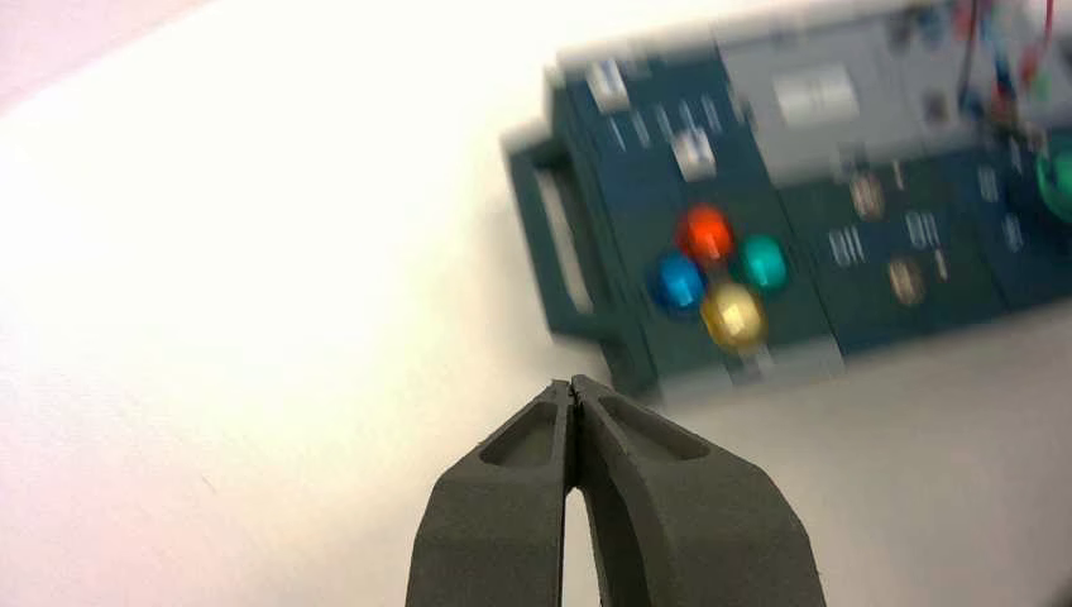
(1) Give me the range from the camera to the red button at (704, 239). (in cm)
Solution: Approx. 29.9 centimetres.
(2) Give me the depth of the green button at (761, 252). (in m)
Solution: Approx. 0.298 metres.
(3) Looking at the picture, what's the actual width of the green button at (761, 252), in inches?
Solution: Approx. 0.9 inches.
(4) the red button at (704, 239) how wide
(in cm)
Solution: Approx. 3.2 centimetres.
